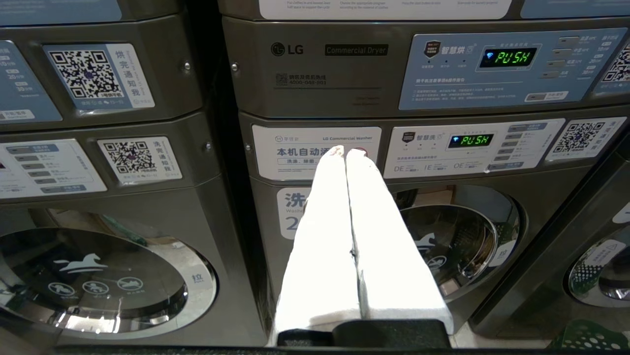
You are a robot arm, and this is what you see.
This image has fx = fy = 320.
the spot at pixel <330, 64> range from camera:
40.5 cm.
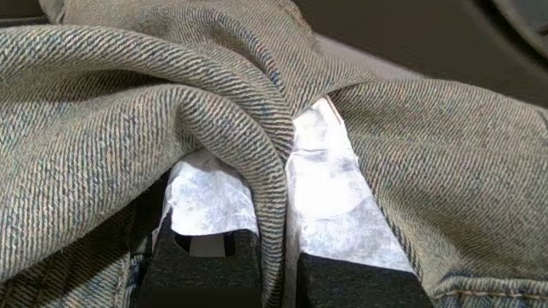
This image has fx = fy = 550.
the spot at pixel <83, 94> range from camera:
10.1 cm.
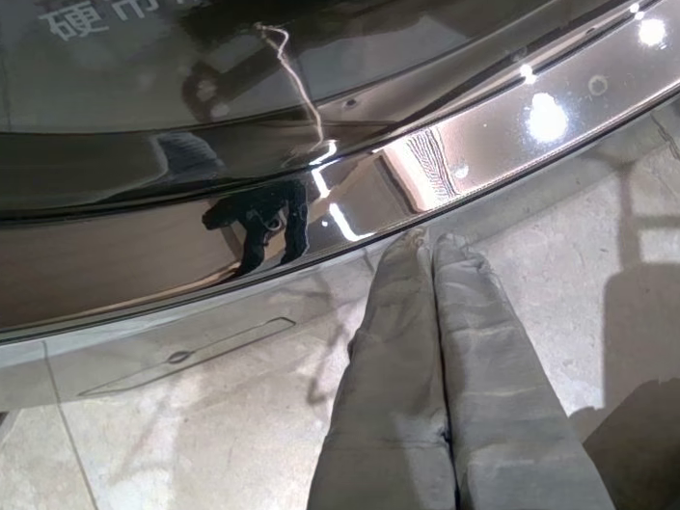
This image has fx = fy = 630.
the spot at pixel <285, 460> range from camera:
60.6 cm.
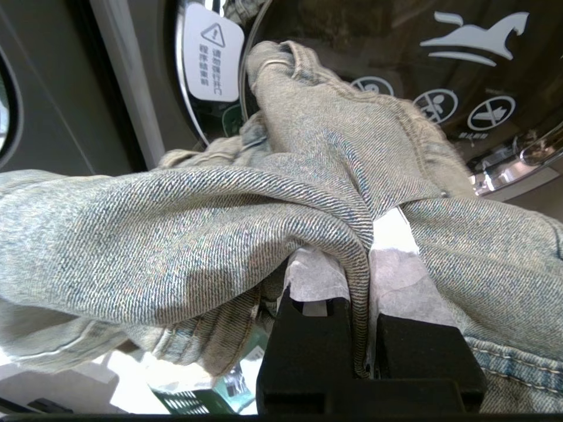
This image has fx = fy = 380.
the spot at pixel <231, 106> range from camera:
39.5 cm.
